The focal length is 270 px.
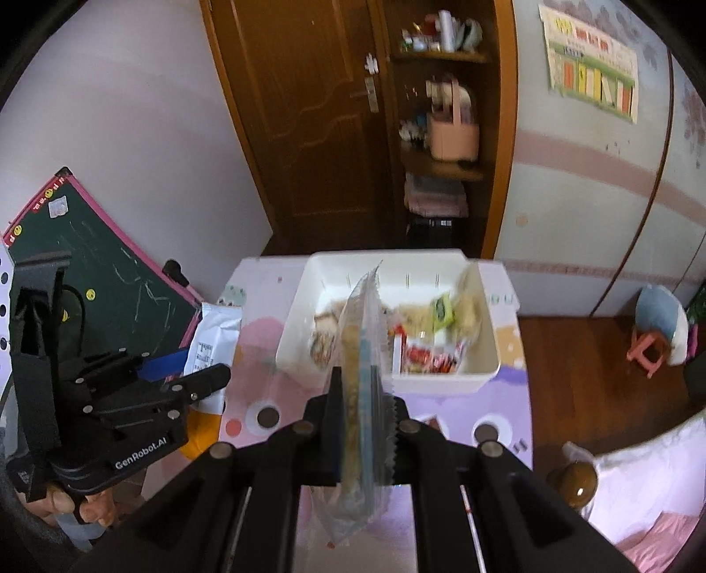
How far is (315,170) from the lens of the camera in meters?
1.430

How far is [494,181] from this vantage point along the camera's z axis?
69.3 cm

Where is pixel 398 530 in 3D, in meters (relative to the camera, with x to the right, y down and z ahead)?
(0.059, 0.304, 0.263)

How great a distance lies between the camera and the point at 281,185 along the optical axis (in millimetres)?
1534

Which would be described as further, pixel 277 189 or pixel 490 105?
pixel 277 189

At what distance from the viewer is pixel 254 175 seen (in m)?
1.469

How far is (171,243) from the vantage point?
950 millimetres

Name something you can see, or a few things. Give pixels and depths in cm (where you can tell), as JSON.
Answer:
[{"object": "green chalkboard", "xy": [102, 273]}, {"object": "white bin", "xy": [441, 384], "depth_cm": 33.4}]

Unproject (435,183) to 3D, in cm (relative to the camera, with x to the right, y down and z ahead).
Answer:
(38.7, -56.9, 114.7)

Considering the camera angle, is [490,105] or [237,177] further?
[237,177]

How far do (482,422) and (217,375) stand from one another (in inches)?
14.20

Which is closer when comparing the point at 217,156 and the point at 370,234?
the point at 217,156

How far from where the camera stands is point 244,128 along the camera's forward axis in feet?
4.017

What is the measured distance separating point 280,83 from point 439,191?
99.5cm

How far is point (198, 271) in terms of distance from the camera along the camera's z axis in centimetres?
113.8

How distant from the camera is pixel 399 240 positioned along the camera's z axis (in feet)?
5.419

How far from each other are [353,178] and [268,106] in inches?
25.95

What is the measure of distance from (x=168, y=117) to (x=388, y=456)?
135.7 centimetres
